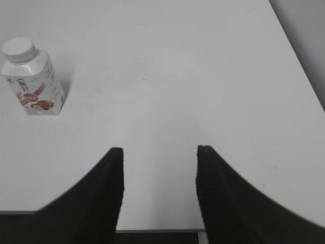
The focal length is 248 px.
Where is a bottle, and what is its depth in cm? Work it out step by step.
Location: (33, 81)
Endpoints: (12, 38), (50, 114)
Size in pixels = √((50 − 12)² + (114 − 38)²) = 85 px
Physical size ≈ 12.6 cm
Distance = focal length × physical size ÷ size in pixels = 248 × 12.6 ÷ 85 = 36.8 cm
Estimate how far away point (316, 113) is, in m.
0.431
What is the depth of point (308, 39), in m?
0.540
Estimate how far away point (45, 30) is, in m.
0.561
